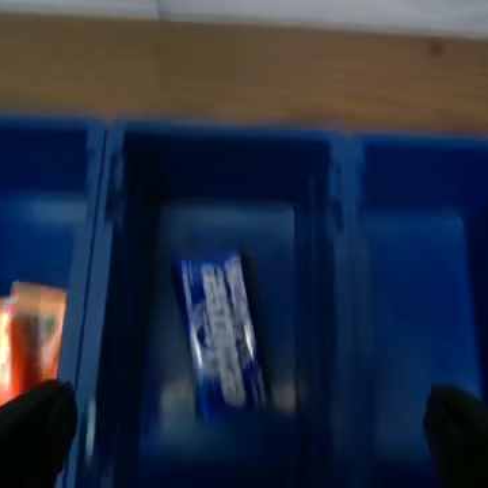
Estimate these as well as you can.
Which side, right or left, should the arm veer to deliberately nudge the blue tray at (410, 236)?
Right.
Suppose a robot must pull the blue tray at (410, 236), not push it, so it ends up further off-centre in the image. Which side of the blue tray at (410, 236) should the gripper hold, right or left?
Right.
